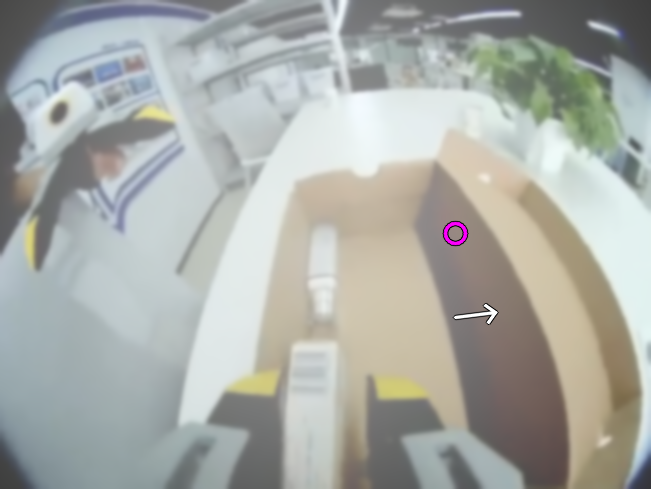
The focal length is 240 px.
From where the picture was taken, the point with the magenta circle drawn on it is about 190 mm away.
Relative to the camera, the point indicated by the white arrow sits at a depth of 126 mm.
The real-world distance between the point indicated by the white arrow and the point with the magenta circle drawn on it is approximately 85 mm.
